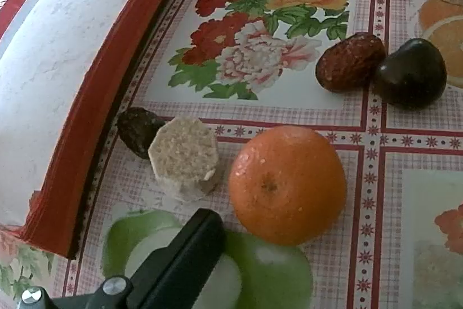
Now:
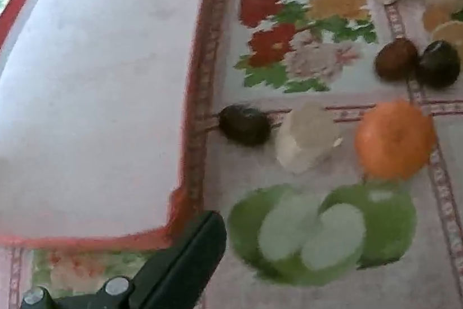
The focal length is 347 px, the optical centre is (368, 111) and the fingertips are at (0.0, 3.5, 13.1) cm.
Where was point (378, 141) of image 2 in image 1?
[245, 185]
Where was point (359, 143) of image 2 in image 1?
[231, 181]
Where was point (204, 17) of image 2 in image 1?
[137, 6]
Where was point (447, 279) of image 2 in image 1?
out of view
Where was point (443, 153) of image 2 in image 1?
[384, 213]
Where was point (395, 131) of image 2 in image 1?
[266, 175]
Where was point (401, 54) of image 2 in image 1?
[350, 59]
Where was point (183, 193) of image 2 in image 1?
[44, 198]
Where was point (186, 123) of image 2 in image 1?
[75, 122]
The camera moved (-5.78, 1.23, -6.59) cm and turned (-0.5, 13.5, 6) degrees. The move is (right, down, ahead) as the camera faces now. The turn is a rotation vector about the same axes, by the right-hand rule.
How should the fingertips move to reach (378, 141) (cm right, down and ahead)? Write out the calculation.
In image 1: (245, 185)
Lens distortion: small
With the camera's turn undone = (245, 185) rotated by (0.5, -13.5, -6) degrees = (153, 209)
Parallax in x = 153 - 378 = -225 px
Pixels from centre = 153 - 368 = -215 px
Depth = (focal length × move right - pixels from centre × move ahead) / parallax = (347 × (-5.78) - (-215) × (-6.59)) / (-225) = (-2005.66 - 1416.85) / (-225) = -3422.51 / (-225) = 15.2 cm
Right of the camera = (x - centre x) × depth / focal length = (378 - 368) × 15.2 / 347 = 0.4 cm
Down from the camera = (y - centre y) × depth / focal length = (141 - 111) × 15.2 / 347 = 1.3 cm
Offset = (right, down, depth) - fingertips = (0.4, 1.3, 15.2) - (0.0, 3.5, 13.1) = (0.4, -2.2, 2.1) cm
Would closing now pinch that exact spot? no
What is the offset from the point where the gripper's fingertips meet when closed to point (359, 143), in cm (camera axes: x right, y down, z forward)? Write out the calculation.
In image 1: (231, 181)
Lens distortion: noticeable, but triangulation still works here
With the camera's turn undone = (231, 181) rotated by (0.5, -13.5, -6) degrees = (135, 207)
Parallax in x = 135 - 359 = -224 px
Pixels from centre = 135 - 368 = -233 px
Depth = (focal length × move right - pixels from centre × move ahead) / parallax = (347 × (-5.78) - (-233) × (-6.59)) / (-224) = (-2005.66 - 1535.47) / (-224) = -3541.13 / (-224) = 15.8 cm
Right of the camera = (x - centre x) × depth / focal length = (359 - 368) × 15.8 / 347 = -0.4 cm
Down from the camera = (y - centre y) × depth / focal length = (143 - 111) × 15.8 / 347 = 1.5 cm
Offset = (right, down, depth) - fingertips = (-0.4, 1.5, 15.8) - (0.0, 3.5, 13.1) = (-0.4, -2.0, 2.7) cm
Would closing now pinch that exact spot? no
